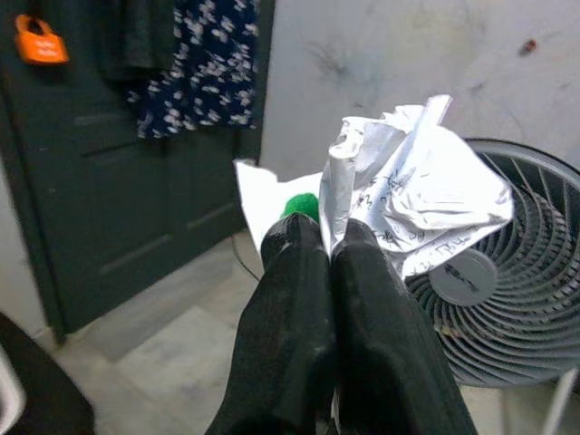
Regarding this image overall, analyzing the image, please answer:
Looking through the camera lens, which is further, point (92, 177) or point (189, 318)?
point (189, 318)

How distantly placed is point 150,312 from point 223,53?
76.3cm

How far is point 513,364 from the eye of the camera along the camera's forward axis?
0.38 metres

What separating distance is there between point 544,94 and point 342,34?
56.3cm

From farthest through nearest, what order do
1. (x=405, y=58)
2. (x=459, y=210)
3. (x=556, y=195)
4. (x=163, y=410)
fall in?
(x=405, y=58) > (x=163, y=410) > (x=556, y=195) > (x=459, y=210)

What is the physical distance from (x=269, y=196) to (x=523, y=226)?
0.33 meters

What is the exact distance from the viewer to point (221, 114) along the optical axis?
3.442ft

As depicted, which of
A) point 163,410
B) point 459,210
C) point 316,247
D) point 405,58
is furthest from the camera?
point 405,58

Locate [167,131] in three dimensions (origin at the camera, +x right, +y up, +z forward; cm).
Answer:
(-30.9, 21.1, 91.0)

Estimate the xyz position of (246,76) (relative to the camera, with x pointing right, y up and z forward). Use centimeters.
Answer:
(-12.1, 39.4, 102.4)

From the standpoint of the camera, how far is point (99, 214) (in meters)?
0.91

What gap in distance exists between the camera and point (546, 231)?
343mm

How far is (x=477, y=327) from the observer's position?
1.264 ft

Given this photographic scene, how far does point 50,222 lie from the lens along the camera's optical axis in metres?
0.82

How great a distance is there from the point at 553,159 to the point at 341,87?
87.9 centimetres

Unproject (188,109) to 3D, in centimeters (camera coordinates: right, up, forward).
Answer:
(-26.7, 28.0, 95.0)

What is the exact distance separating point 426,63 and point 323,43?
32.1 centimetres

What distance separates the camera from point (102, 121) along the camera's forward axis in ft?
2.75

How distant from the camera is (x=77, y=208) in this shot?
861 mm

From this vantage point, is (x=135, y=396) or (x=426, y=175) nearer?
(x=426, y=175)

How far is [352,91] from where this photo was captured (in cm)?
112.3

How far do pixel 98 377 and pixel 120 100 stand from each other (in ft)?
2.22

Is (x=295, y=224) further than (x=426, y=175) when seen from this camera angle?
No
